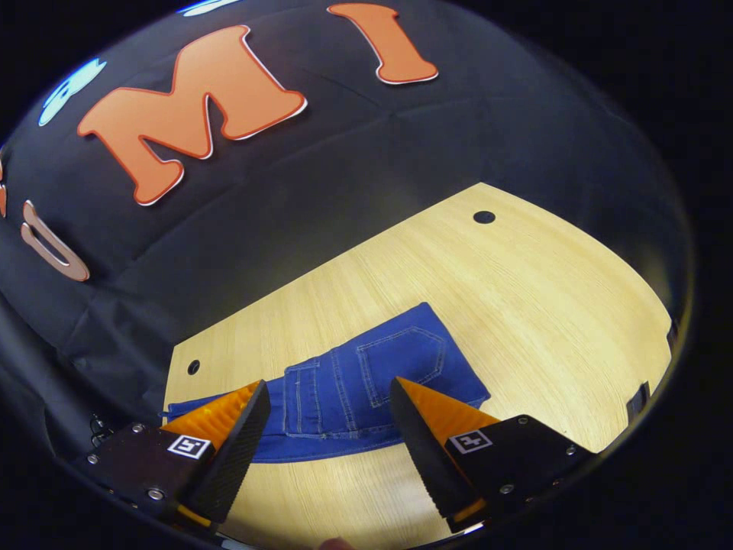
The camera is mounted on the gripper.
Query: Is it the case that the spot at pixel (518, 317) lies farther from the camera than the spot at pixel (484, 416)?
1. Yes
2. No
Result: 1
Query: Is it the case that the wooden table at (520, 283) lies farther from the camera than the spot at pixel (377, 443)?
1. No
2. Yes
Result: 2
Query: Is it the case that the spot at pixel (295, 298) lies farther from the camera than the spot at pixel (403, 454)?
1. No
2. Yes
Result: 2
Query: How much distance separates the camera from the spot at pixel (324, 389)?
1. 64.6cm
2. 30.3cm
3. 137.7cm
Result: 2
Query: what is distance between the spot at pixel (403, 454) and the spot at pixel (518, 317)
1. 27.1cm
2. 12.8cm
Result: 1
